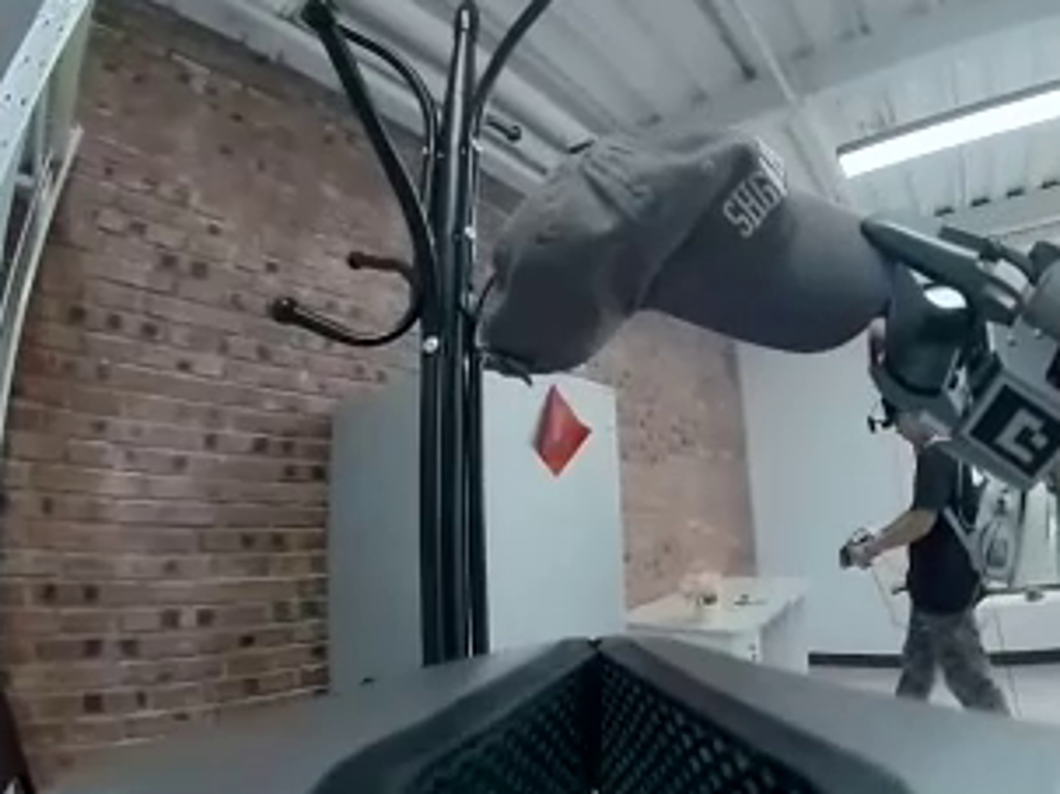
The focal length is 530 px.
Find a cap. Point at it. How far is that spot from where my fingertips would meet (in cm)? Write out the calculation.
Where the fingertips would meet: at (607, 611), depth ≈ 11.0 cm
Cap: at (694, 229), depth ≈ 29.2 cm
Ahead = object depth - fingertip depth = 29.2 - 11.0 = 18.2 cm
Right of the fingertips ≈ 6.2 cm
Down from the fingertips ≈ -13.4 cm
Straight-line distance = sqrt(ahead^2 + right^2 + down^2) = sqrt(18.2^2 + 6.2^2 + (-13.4)^2) = 23.4 cm
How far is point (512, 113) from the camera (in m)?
1.74
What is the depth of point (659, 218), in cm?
28.1
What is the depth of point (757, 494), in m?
3.61
